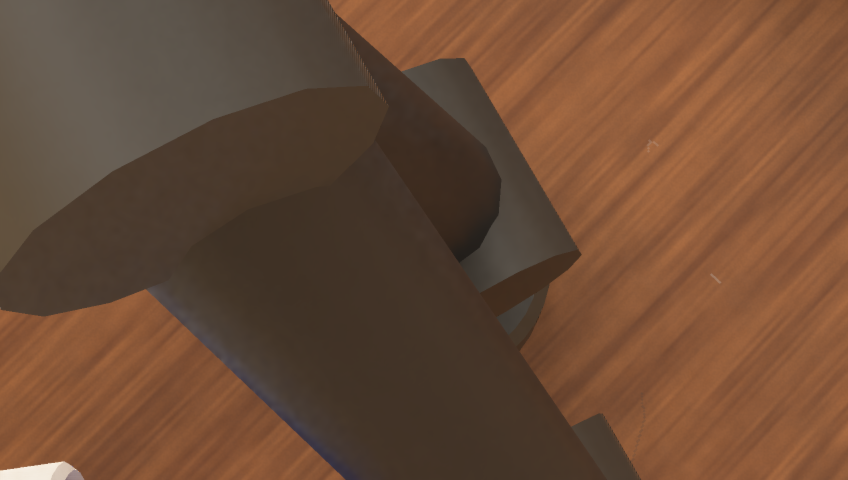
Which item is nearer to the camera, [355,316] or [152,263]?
[152,263]

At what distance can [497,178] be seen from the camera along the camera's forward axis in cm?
39.0

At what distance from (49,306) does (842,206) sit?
378 millimetres

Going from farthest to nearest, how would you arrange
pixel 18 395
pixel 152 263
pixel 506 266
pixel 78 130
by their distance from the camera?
pixel 18 395 → pixel 506 266 → pixel 152 263 → pixel 78 130

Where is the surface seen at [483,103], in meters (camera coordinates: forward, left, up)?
(0.409, -0.016, 0.037)

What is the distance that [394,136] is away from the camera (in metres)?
0.281

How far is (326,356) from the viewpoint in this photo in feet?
0.804

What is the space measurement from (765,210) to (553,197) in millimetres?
74

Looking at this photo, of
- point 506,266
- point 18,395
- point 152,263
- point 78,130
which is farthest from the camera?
point 18,395

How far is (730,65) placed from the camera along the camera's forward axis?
1.768 feet

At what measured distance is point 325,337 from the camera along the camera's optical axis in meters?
0.241

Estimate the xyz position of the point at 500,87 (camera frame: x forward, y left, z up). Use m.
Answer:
(0.537, -0.027, 0.055)

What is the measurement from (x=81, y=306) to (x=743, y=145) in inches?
14.18

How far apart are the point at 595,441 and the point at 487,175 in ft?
0.237

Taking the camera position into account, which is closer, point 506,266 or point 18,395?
point 506,266

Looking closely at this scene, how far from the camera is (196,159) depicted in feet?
0.597

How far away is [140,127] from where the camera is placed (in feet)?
0.565

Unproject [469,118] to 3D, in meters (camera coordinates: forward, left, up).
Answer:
(0.400, -0.012, 0.032)

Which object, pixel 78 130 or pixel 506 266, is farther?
pixel 506 266

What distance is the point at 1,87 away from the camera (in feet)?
0.580

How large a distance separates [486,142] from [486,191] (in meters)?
0.029

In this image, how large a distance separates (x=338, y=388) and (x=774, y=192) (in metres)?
0.310

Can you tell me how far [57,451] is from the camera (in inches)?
20.04
